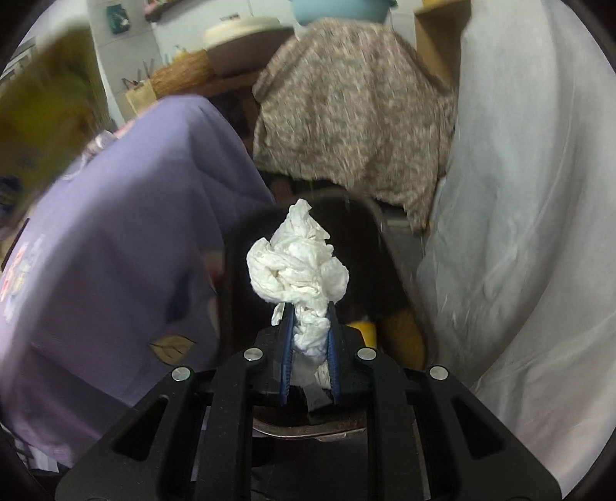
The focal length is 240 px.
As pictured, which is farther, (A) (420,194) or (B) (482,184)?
(A) (420,194)

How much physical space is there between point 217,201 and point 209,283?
0.357 feet

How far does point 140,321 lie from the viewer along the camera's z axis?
0.14 meters

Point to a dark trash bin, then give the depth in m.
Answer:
[362,239], 0.352 m

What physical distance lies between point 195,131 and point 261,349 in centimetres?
24.1

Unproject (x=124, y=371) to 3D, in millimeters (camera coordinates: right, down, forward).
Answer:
(-131, 87, 112)

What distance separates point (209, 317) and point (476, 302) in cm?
38.0

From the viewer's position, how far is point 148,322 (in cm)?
14.7

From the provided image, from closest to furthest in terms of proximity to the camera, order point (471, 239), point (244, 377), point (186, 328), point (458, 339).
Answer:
1. point (244, 377)
2. point (186, 328)
3. point (471, 239)
4. point (458, 339)

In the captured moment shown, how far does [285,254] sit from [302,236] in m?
0.01

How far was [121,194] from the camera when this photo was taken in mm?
135

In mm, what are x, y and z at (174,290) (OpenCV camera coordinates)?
(-114, 34, 174)

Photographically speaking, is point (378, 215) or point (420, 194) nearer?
point (378, 215)

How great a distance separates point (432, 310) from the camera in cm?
49.2

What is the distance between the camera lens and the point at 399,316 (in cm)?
25.6

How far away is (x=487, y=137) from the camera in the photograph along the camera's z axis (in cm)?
22.8

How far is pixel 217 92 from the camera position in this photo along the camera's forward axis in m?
0.57

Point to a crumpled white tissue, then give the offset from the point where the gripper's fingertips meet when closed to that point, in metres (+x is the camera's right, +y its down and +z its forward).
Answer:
(298, 265), offset (-0.006, -0.029, -0.017)

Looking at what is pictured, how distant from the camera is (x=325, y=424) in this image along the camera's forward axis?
158 mm
